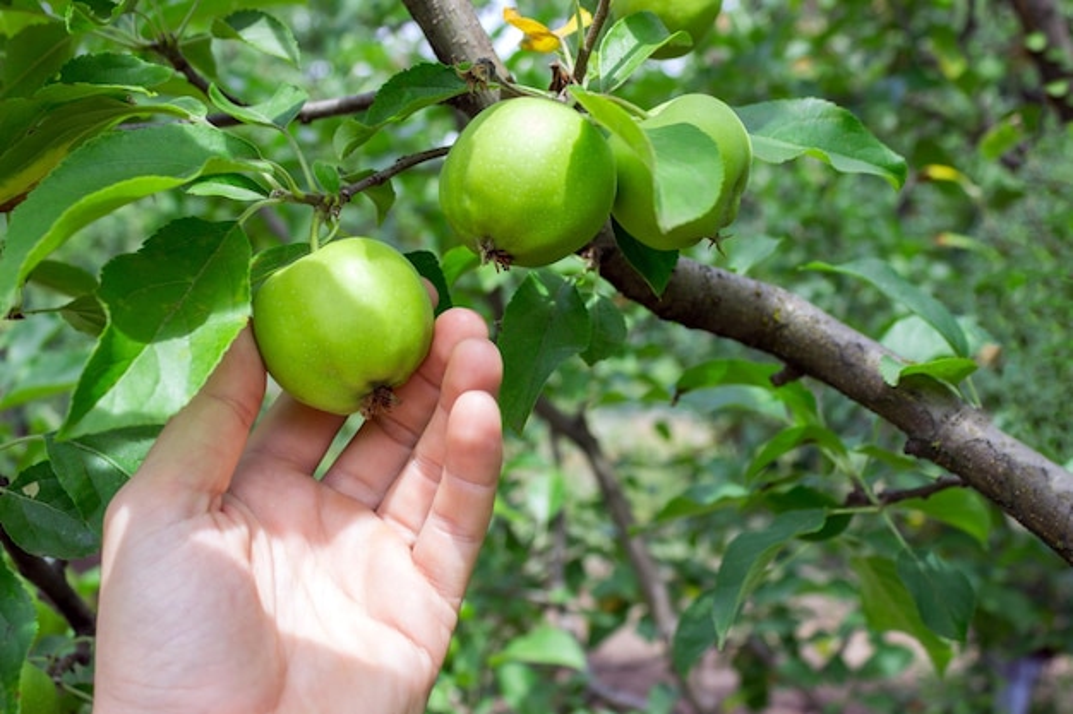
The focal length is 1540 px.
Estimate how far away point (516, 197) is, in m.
0.473
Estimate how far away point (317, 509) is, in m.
0.564
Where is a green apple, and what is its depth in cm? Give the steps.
Location: (528, 182)
Opposite edges: (448, 220), (607, 146)
Span in pixels = √((607 - 448)² + (220 - 146)²) = 175 px
True span ≈ 5.4 cm
Depth = focal length · true span / span in pixels = 1540 · 5.4 / 175 = 47.5 cm
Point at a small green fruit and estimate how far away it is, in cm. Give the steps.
Location: (343, 326)
Opposite edges: (268, 370), (420, 279)
Span in pixels = √((420 - 268)² + (370 - 279)²) = 177 px
True span ≈ 5.6 cm
Depth = focal length · true span / span in pixels = 1540 · 5.6 / 177 = 48.7 cm
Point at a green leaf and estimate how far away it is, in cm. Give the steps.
Location: (163, 326)
Opposite edges: (72, 437), (228, 223)
Span in pixels = √((228 - 72)² + (437 - 223)²) = 265 px
True span ≈ 7.8 cm
Depth = focal length · true span / span in pixels = 1540 · 7.8 / 265 = 45.3 cm
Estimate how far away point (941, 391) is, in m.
0.577
